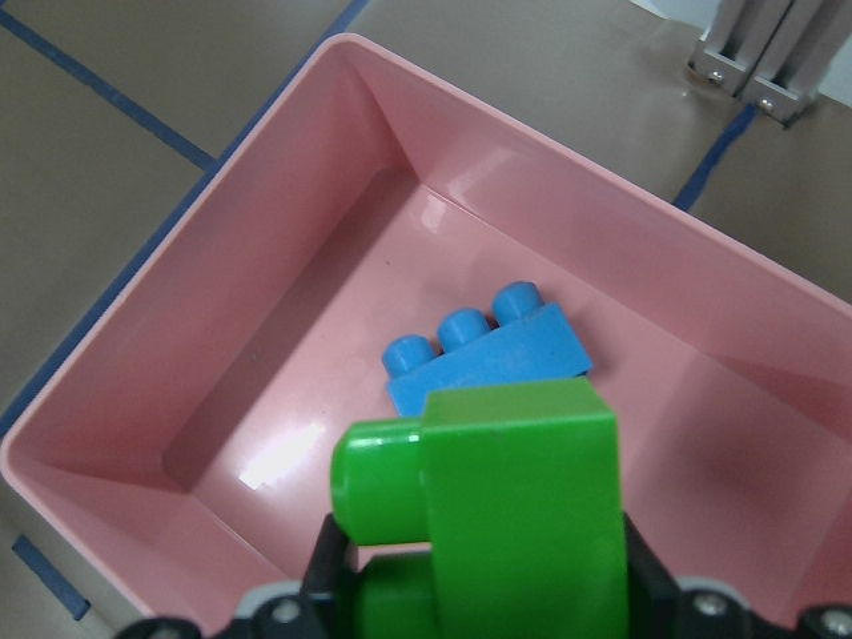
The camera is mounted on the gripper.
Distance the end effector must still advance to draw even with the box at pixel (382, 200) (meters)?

0.224 meters

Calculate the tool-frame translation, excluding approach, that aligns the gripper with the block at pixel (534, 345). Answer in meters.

right by 0.040 meters, up by 0.029 meters

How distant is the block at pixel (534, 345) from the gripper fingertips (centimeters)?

15.6 centimeters

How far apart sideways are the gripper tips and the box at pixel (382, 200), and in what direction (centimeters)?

left by 4.0 centimeters

